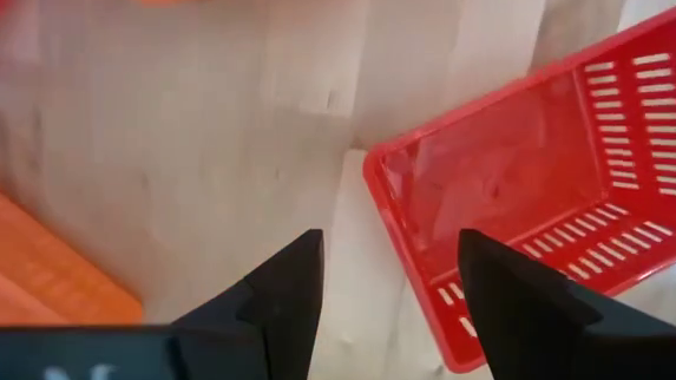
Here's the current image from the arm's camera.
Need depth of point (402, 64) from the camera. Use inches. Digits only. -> 7.5
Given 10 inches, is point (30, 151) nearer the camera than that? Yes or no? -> yes
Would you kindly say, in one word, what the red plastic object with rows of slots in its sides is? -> Basket
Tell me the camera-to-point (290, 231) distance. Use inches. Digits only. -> 7.8
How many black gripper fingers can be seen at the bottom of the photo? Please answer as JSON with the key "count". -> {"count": 2}
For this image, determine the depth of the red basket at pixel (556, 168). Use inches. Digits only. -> 8.4
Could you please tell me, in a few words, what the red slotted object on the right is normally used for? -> Holding and carrying small items
